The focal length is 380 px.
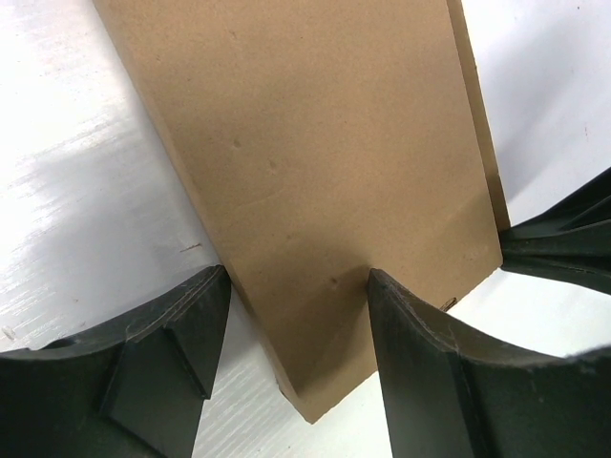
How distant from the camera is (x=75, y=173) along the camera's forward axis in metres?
0.12

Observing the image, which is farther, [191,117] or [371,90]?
[371,90]

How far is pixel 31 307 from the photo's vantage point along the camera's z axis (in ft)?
0.40

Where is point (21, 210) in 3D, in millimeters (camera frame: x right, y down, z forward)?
(-91, -6, 118)

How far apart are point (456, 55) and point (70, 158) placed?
16.5 cm

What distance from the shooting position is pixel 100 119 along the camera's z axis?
0.13m

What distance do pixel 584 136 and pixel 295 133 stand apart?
26.3 cm

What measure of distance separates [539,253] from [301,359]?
0.13 meters

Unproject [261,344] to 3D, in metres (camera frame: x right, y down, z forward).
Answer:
(-0.019, 0.048, 0.156)

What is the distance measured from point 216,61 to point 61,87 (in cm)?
5.1

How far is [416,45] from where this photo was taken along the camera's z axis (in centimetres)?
15.8

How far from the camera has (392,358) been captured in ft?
0.34

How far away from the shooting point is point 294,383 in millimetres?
144

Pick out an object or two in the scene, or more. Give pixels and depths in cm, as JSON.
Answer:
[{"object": "box", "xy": [314, 143], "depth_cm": 13.9}]

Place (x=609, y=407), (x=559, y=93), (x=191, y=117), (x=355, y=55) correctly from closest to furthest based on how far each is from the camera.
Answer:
(x=609, y=407) < (x=191, y=117) < (x=355, y=55) < (x=559, y=93)

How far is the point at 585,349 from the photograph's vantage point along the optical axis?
316 millimetres

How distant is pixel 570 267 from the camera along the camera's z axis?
0.549 ft

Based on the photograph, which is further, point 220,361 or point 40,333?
point 220,361
